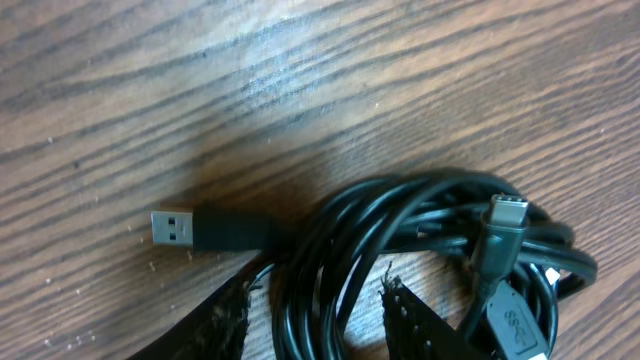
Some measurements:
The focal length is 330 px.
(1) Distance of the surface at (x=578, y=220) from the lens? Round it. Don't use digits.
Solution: fourteen centimetres
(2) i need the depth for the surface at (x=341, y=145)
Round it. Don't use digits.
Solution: twelve centimetres
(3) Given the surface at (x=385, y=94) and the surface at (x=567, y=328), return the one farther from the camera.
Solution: the surface at (x=567, y=328)
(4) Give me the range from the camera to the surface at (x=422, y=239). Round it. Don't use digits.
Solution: eleven centimetres
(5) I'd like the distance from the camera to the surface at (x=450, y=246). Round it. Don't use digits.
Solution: eleven centimetres
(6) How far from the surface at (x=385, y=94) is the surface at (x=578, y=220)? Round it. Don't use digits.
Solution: eleven centimetres
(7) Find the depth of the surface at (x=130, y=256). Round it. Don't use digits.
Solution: eleven centimetres
